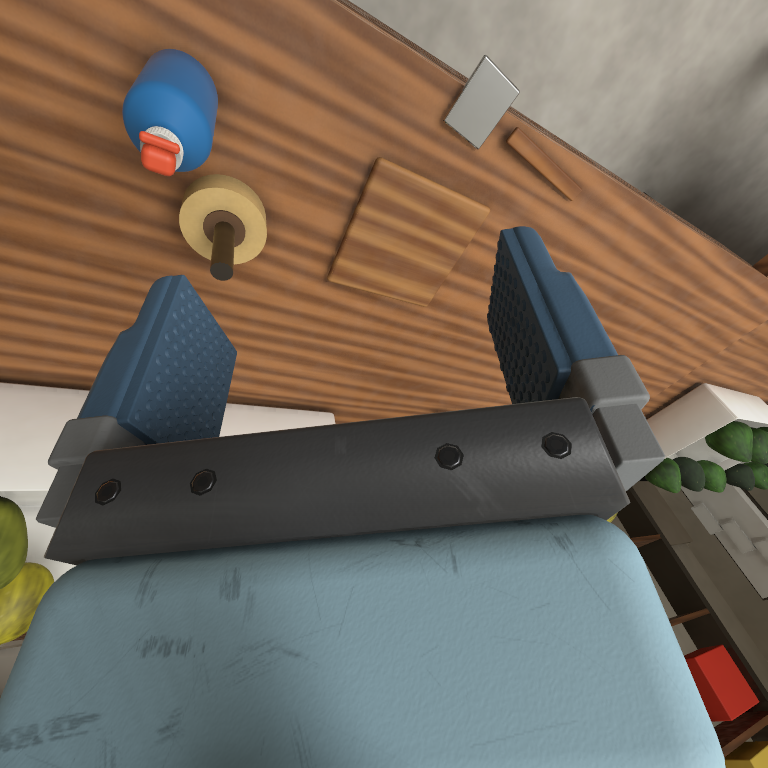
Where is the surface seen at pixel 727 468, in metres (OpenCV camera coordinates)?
(2.071, 0.510, 2.277)

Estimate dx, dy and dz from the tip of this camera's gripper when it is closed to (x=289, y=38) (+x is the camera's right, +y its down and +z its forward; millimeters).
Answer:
(-116, -436, 380)

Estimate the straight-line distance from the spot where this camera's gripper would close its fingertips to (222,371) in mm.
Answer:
51

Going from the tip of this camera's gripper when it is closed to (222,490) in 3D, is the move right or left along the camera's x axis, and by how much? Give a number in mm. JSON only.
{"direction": "left", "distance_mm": 16}

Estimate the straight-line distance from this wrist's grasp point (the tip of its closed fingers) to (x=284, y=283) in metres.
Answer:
0.723

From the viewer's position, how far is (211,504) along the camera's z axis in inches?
2.52

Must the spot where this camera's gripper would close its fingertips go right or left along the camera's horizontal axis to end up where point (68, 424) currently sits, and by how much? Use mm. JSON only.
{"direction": "left", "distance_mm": 59}

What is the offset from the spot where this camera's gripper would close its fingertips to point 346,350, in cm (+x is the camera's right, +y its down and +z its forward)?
(-8.7, -6.0, 86.9)

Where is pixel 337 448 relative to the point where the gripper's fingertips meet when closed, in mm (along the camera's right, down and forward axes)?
(3, 40, -61)

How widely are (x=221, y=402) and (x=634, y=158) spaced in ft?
6.659

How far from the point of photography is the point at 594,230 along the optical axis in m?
0.870

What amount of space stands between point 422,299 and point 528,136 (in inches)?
14.44

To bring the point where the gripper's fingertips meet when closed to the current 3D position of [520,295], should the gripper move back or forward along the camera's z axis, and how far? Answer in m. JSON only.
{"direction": "back", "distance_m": 0.030}

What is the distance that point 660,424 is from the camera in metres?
1.863

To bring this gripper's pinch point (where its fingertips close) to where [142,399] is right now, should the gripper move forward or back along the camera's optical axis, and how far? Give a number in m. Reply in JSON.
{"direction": "back", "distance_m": 0.037}

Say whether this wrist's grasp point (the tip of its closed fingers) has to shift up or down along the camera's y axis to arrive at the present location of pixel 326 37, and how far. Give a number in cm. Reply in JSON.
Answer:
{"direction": "up", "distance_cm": 44.4}

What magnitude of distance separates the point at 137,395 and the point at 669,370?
5.989 feet

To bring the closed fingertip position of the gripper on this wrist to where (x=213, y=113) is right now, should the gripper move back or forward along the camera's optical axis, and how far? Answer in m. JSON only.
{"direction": "forward", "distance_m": 0.348}

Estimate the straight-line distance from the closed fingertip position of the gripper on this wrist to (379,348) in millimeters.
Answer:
893

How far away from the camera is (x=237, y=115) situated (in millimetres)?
560
